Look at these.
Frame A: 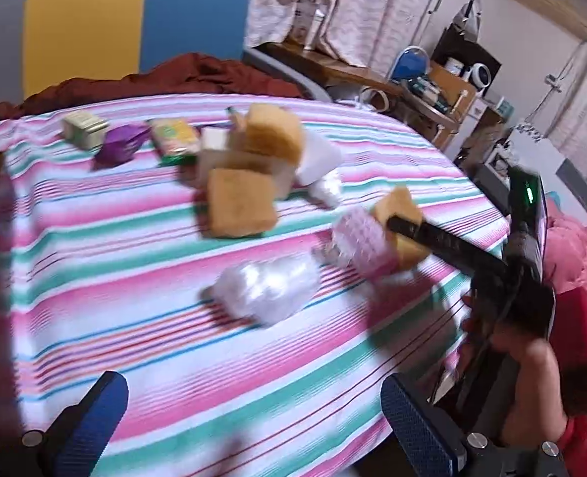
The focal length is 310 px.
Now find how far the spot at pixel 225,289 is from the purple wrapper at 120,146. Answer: ~19.5 cm
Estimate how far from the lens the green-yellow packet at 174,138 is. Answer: ~32.1 cm
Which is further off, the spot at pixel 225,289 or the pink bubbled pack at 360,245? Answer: the pink bubbled pack at 360,245
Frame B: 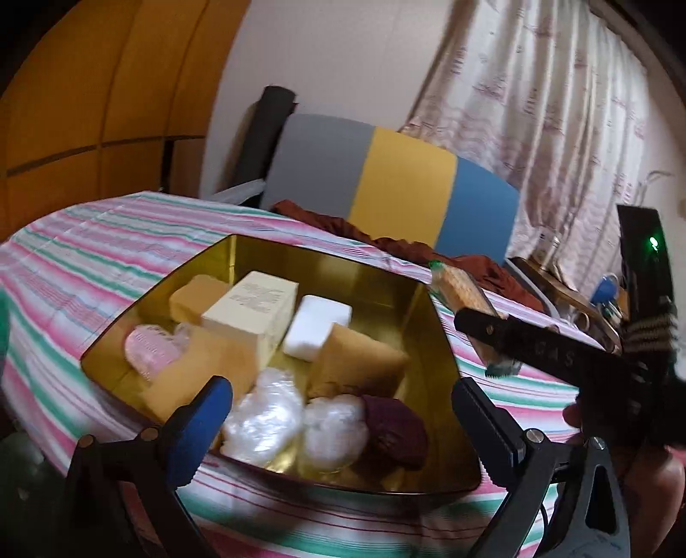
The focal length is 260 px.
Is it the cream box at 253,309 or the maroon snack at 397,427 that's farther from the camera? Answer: the cream box
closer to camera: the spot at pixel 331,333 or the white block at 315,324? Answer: the spot at pixel 331,333
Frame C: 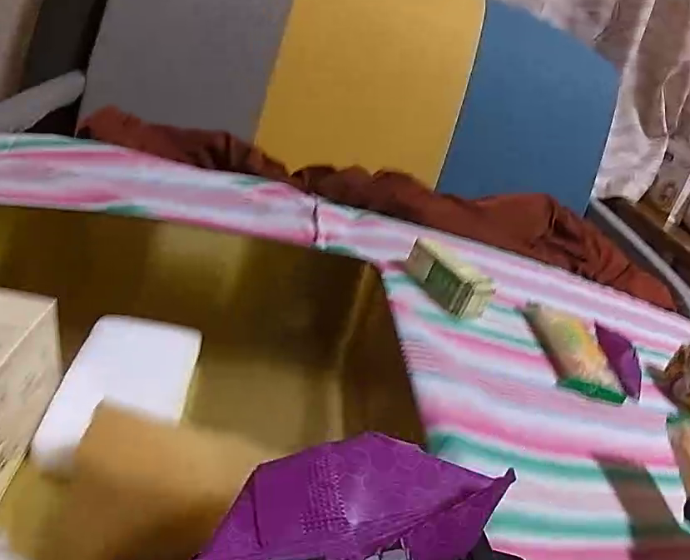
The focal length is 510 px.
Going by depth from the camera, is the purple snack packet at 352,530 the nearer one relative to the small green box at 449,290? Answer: yes
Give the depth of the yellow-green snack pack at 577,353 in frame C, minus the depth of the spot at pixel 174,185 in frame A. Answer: 7.3 cm
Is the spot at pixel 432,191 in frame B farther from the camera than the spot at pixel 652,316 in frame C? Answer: yes
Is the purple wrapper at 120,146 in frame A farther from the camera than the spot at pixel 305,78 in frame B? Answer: no
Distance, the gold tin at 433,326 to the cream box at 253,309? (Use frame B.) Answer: ~18.9 cm
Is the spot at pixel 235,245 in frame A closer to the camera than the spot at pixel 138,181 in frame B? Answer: yes
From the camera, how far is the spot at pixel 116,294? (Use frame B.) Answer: ~23.7 cm
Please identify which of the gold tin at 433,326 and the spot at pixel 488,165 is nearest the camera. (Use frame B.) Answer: the gold tin at 433,326
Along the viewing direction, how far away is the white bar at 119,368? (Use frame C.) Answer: ~21.5 cm
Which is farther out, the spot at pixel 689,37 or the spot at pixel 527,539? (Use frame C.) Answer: the spot at pixel 689,37
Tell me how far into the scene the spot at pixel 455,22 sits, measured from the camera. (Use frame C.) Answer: ~94.6 cm
